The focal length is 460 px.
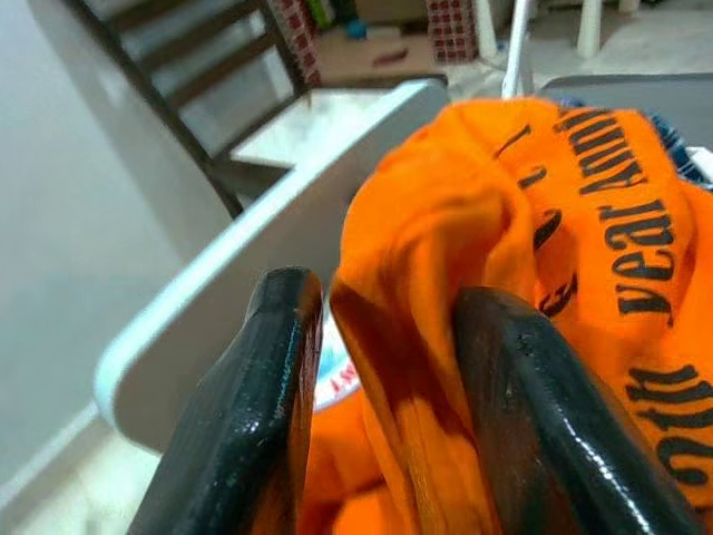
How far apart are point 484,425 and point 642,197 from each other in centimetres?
9.3

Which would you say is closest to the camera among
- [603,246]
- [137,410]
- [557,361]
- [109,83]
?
[557,361]

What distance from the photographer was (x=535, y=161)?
0.161 meters

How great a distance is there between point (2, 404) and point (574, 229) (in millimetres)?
1105

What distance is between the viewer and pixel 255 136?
953mm

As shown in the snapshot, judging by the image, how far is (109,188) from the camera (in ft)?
3.059

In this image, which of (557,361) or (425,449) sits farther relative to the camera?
(425,449)

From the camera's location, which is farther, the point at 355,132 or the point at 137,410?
the point at 355,132

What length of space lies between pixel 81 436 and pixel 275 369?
1.175 meters

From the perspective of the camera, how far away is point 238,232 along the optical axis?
0.327m

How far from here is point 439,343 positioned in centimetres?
8.9

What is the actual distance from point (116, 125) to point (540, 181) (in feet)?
3.205

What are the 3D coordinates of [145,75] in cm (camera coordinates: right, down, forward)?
(-40.9, -36.9, 86.1)

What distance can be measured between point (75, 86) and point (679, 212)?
1017 millimetres

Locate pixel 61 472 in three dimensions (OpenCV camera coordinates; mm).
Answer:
(-650, 450, 983)

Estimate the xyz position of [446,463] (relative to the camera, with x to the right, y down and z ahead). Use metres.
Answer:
(0.017, 0.038, 0.087)

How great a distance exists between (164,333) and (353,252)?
231mm

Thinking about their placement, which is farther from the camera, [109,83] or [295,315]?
[109,83]

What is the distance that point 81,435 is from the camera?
39.42 inches

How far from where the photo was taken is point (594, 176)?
149 mm

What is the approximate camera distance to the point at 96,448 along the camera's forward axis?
3.376 feet

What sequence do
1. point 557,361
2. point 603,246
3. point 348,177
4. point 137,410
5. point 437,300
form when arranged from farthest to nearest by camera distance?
1. point 348,177
2. point 137,410
3. point 603,246
4. point 437,300
5. point 557,361

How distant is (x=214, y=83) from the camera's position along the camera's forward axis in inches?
37.07
